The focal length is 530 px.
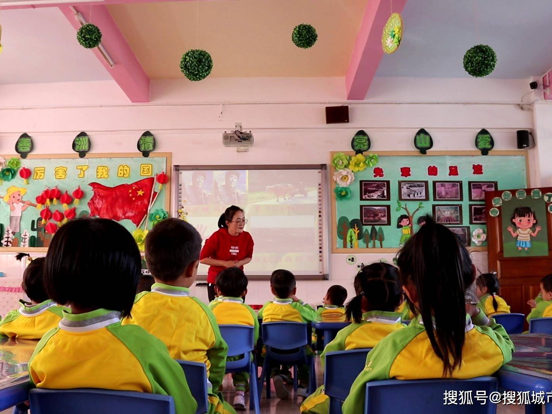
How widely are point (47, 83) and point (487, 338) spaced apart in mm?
6623

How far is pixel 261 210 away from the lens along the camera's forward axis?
632cm

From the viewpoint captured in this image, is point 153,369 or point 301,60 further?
point 301,60

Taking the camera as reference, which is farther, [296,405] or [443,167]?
[443,167]

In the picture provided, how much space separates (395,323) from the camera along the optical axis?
6.49ft

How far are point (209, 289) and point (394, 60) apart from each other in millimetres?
3558

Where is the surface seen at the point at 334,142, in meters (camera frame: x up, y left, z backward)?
(0.78, -0.71, -6.45)

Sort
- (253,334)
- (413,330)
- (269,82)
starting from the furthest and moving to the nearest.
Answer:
(269,82)
(253,334)
(413,330)

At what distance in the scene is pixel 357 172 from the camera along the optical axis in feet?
21.0

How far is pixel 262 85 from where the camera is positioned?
6.54 metres

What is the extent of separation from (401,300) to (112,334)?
126 cm

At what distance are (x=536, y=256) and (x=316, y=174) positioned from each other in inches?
106

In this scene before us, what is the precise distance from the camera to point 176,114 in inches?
254

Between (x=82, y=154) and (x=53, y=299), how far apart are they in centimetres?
570

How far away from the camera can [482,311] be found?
139 centimetres

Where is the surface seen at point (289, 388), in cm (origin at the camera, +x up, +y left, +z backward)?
(-127, -9, -368)

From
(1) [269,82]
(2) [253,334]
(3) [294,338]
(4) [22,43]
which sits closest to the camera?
(2) [253,334]

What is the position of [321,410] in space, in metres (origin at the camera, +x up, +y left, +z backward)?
(-0.66, -0.15, -1.72)

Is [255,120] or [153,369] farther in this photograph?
[255,120]

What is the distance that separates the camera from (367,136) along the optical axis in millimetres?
6437

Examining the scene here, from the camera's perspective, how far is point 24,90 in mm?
6598

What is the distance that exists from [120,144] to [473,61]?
4.20 m

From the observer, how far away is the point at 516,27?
5.50 meters
